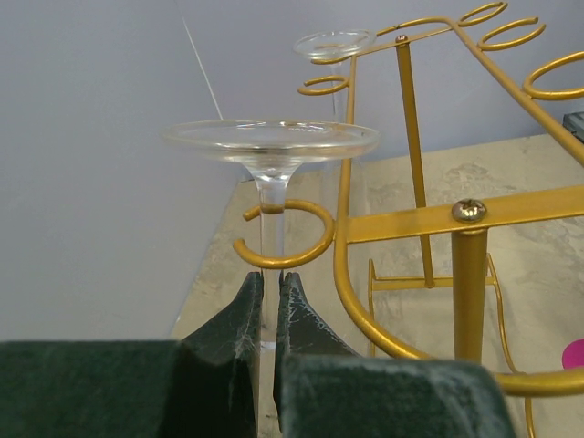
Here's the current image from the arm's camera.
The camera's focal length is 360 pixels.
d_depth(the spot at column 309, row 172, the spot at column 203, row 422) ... 31 in
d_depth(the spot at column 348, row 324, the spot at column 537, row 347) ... 3 in
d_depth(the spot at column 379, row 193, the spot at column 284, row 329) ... 24 in
